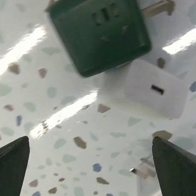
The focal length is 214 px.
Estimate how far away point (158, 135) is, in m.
0.246
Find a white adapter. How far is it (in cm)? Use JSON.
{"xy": [153, 89], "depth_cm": 16.3}
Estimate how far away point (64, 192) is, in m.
0.325
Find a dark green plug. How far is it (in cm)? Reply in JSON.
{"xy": [99, 27], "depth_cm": 13.8}
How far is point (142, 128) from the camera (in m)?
0.243
